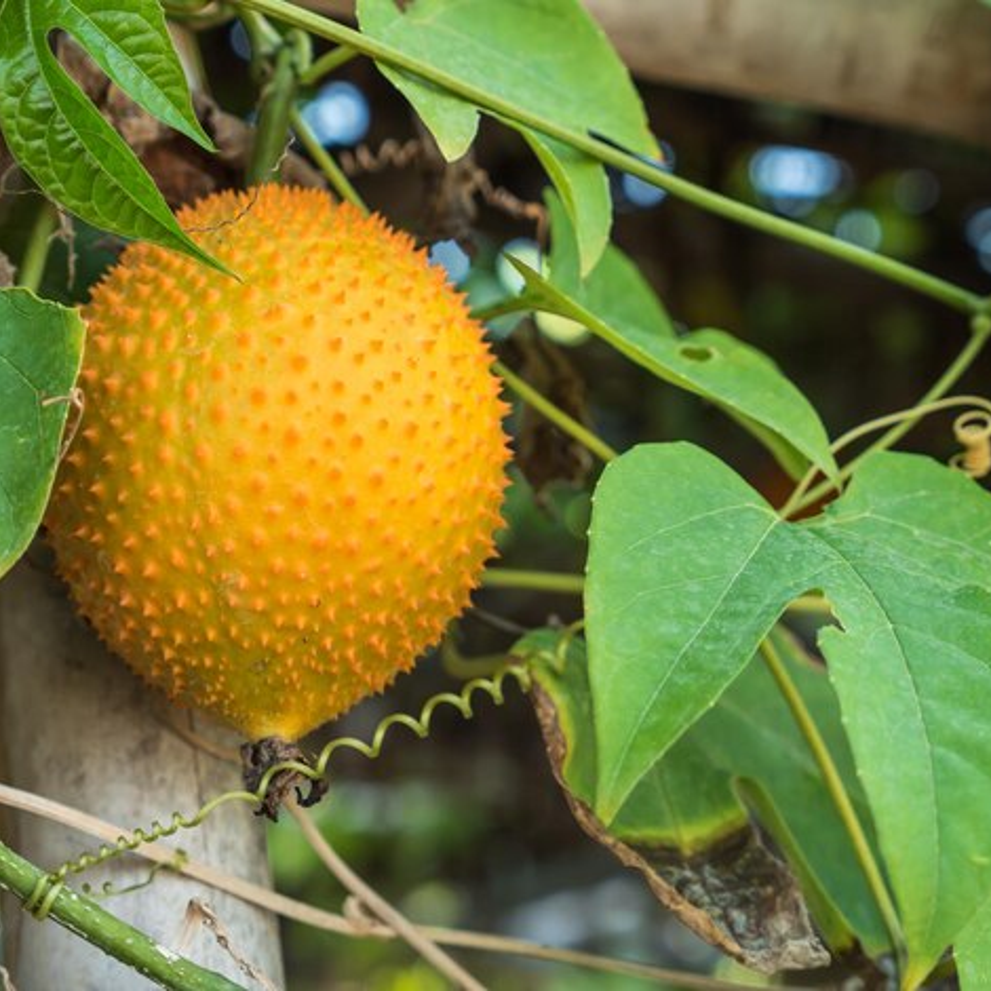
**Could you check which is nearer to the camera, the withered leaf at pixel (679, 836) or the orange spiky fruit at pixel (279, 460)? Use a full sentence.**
Comparing the withered leaf at pixel (679, 836) and the orange spiky fruit at pixel (279, 460), the smaller distance from the camera belongs to the orange spiky fruit.

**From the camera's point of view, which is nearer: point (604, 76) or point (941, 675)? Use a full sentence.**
In this photo, of point (604, 76) and point (941, 675), the one closer to the camera is point (941, 675).

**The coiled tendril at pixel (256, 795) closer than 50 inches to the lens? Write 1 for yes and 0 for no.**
1

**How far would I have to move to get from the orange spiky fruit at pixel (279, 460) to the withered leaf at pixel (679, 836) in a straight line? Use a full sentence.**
The distance separating the orange spiky fruit at pixel (279, 460) and the withered leaf at pixel (679, 836) is roughly 6.3 inches.

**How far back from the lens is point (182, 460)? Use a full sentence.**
The distance between the lens and point (182, 460) is 21.9 inches.

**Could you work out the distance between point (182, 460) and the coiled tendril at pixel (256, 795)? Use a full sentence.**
Taking depth into account, point (182, 460) and the coiled tendril at pixel (256, 795) are 3.3 inches apart.

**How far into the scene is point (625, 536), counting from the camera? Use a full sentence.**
Along the camera's viewing axis, point (625, 536) is 21.3 inches out.

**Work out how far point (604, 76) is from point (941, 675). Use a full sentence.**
distance from point (604, 76) to point (941, 675) is roughly 8.2 inches

